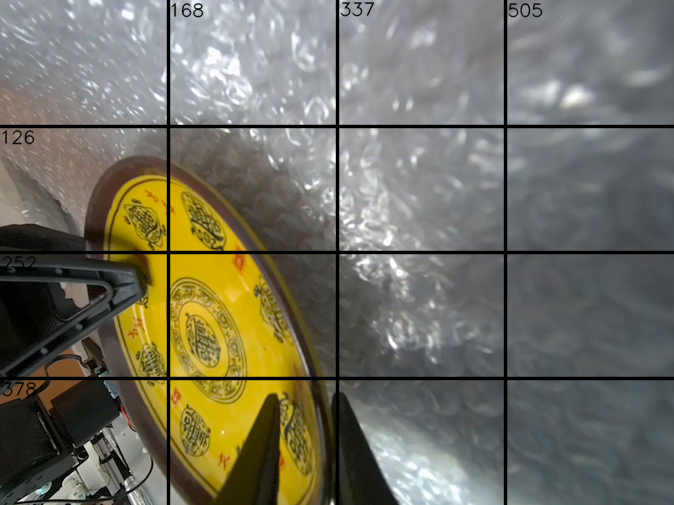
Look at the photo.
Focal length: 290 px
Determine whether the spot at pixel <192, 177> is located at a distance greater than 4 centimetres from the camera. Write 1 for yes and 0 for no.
1
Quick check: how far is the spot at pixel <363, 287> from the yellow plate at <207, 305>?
7.7 centimetres
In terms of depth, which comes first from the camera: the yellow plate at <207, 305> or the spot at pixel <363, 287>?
The spot at pixel <363, 287>
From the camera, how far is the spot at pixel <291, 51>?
7.4 centimetres
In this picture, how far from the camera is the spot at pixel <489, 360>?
7.9 centimetres
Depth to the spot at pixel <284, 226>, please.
9.9 centimetres
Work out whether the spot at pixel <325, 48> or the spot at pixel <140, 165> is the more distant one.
The spot at pixel <140, 165>
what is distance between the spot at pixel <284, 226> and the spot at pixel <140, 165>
6.4 centimetres
